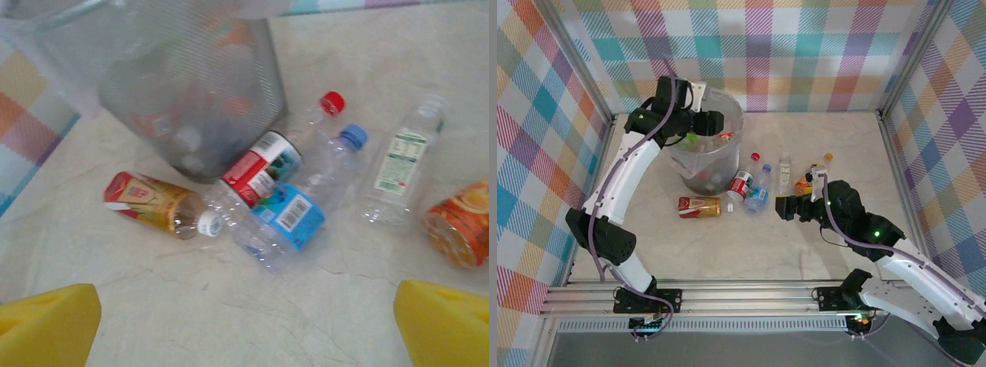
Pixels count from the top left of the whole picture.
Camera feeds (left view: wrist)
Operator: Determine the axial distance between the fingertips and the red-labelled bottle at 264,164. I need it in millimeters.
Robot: 265 millimeters in the pointing direction.
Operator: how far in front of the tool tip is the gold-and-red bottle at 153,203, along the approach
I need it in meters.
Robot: 0.265 meters in the pointing direction.
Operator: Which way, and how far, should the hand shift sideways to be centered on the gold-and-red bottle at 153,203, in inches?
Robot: Best guess: 4.5 inches to the left.
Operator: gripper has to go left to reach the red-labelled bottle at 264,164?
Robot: no
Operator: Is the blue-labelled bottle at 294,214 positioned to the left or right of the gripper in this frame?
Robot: For the blue-labelled bottle at 294,214, it's right.
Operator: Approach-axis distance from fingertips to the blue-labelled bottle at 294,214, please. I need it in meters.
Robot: 0.193 meters.
